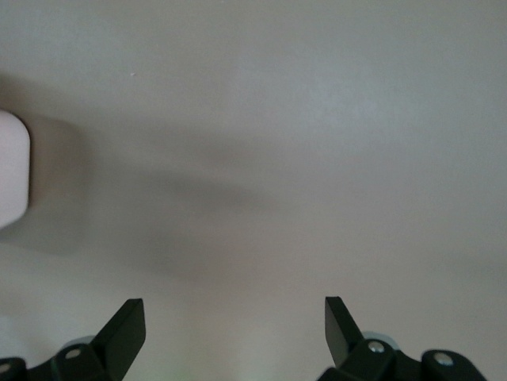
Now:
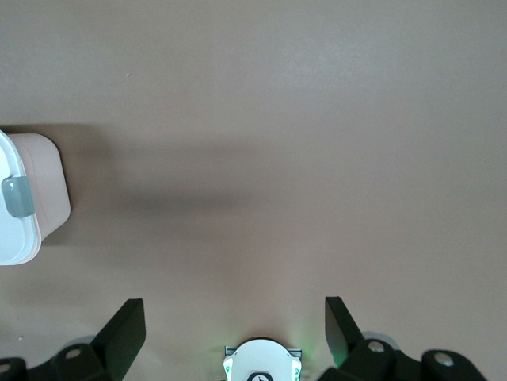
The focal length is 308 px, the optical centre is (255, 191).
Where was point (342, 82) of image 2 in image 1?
[372, 146]
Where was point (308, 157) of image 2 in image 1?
[313, 218]
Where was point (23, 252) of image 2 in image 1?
out of view
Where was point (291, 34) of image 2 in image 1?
[329, 79]
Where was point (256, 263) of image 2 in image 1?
[225, 318]
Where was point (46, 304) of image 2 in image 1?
out of view
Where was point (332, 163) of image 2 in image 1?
[338, 230]
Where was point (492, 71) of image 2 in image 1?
out of view
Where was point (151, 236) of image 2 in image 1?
[113, 261]
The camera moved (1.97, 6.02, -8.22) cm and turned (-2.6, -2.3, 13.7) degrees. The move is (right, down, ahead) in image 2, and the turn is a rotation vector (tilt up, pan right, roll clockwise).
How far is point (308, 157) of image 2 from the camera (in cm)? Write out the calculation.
Same point in image 1: (313, 218)
Lens distortion: small
With the camera's turn undone = (313, 218) rotated by (2.6, 2.3, -13.7) degrees = (329, 188)
Shift in y = 188 - 157 = 31 px
Pixels from centre = 188 - 191 = -3 px
Depth = (focal length · move down - pixels from centre · move ahead) / shift = (308 · 6.02 - (-3) · (-8.22)) / 31 = (1854.16 - 24.66) / 31 = 1829.5 / 31 = 59.0 cm
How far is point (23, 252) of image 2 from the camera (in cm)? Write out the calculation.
Same point in image 1: out of view, so can't triangulate
Estimated depth ≈ 50.9 cm
